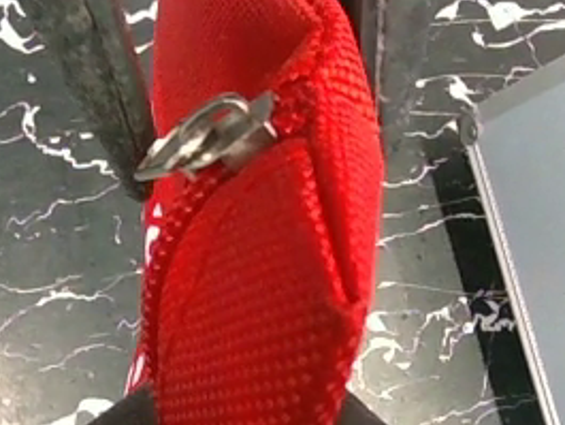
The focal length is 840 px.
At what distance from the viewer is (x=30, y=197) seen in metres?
0.397

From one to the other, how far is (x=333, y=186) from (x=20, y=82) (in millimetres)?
370

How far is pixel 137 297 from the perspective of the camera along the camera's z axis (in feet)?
1.294

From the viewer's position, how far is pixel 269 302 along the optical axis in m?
0.061

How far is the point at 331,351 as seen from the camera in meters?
0.055

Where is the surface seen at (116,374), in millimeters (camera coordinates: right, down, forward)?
(-77, 75, 388)

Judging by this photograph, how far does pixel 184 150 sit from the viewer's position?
0.246 ft

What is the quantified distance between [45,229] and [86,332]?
5.2 cm

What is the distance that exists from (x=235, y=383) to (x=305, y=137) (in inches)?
0.82

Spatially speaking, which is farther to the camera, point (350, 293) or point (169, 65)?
point (169, 65)

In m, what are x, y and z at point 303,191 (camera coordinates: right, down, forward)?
(0.002, -0.002, 0.063)

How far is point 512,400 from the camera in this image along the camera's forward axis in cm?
40.3

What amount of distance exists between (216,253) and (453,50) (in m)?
0.381

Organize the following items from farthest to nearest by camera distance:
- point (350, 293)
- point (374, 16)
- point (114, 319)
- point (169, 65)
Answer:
point (114, 319) > point (169, 65) > point (374, 16) > point (350, 293)

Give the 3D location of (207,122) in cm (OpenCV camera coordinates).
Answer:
(-0.7, -0.8, 7.5)

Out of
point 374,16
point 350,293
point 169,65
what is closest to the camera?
point 350,293

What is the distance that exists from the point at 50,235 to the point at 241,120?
1.115 ft

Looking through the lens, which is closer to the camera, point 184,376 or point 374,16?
point 184,376

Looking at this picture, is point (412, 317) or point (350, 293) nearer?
point (350, 293)

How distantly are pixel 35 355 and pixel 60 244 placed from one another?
2.07 inches

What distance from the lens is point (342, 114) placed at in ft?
0.241

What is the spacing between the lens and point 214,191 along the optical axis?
2.90 inches

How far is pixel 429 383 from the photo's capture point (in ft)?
1.314
